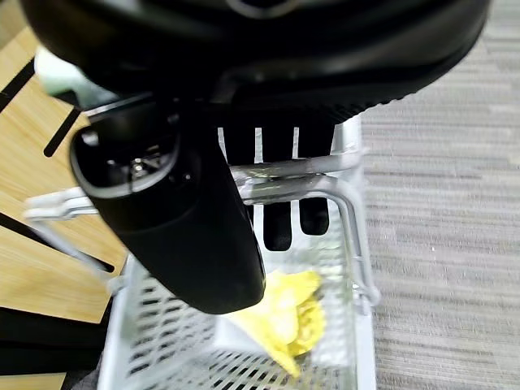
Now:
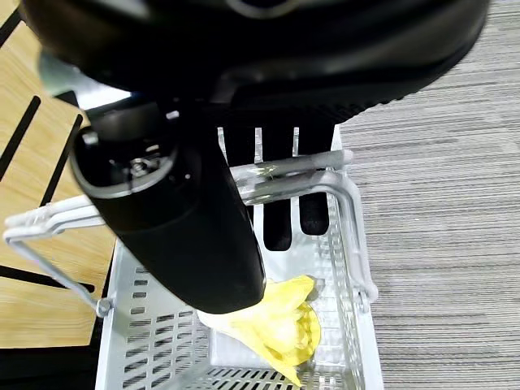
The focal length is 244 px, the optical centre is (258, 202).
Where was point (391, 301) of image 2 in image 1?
[399, 327]
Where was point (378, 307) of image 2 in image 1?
[385, 331]
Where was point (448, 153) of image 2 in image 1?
[470, 189]
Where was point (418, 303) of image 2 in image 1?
[427, 333]
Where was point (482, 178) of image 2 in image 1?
[502, 218]
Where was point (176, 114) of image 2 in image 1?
on the gripper
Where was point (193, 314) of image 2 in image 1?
hidden
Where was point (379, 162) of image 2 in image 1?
[400, 188]
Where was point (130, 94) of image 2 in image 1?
on the gripper
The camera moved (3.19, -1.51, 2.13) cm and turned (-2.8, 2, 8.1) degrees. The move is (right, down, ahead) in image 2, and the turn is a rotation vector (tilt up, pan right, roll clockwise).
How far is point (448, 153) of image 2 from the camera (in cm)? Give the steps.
Same point in image 1: (470, 189)
Lens distortion: small
Without the rotation = (470, 189) rotated by (2.8, -2, -8.1) degrees = (452, 149)
Shift in x = 452 − 448 = 4 px, too small to triangulate
Depth ≈ 66.4 cm
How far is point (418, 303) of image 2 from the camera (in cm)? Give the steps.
Same point in image 1: (427, 333)
Lens distortion: small
Without the rotation = (427, 333) rotated by (2.8, -2, -8.1) degrees = (426, 292)
Shift in y = 292 − 303 = -11 px
Pixels from centre = 292 − 202 = 90 px
Depth = (focal length × move down − pixels from centre × move ahead) / shift = (244 × (-1.51) − 90 × 2.13) / (-11) = (-368.44 − 191.7) / (-11) = -560.14 / (-11) = 50.9 cm
